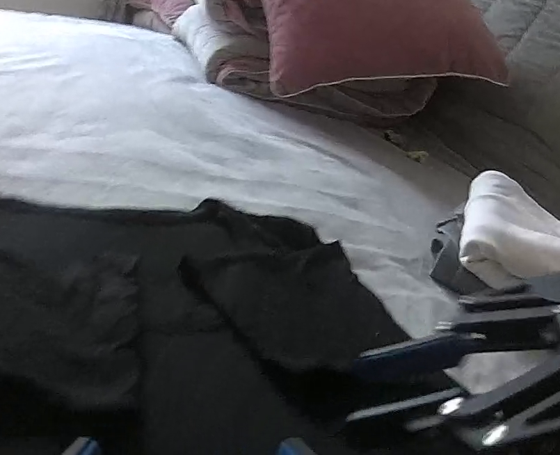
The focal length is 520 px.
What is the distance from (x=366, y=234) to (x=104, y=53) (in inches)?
25.89

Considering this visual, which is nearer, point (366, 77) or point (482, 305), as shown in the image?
point (482, 305)

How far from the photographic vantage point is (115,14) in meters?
2.089

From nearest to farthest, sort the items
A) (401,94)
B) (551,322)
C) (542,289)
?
1. (551,322)
2. (542,289)
3. (401,94)

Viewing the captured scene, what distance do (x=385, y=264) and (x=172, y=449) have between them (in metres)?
0.308

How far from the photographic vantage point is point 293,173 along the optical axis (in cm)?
58.4

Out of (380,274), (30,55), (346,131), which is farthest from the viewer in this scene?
(346,131)

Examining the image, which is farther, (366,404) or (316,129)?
(316,129)

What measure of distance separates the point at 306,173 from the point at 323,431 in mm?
400

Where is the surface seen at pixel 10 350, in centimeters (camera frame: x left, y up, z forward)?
(11.4, -5.0, 19.5)

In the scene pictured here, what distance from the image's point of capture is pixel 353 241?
0.477 metres

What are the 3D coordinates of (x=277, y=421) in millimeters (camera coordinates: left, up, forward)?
(-1, -88, 227)

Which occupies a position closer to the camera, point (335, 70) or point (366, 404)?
point (366, 404)

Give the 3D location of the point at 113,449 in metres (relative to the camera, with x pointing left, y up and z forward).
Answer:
(0.062, -0.084, 0.177)

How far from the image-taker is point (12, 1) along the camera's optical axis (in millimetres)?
1962

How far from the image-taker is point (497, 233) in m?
0.462

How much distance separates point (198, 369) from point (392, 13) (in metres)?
0.732

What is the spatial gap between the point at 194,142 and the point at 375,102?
1.946ft

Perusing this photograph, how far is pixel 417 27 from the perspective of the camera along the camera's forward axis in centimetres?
79.4

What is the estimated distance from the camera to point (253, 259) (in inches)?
13.85

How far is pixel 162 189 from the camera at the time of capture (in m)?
0.423

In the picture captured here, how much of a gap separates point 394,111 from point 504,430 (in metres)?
0.966

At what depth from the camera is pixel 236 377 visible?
24.4 centimetres
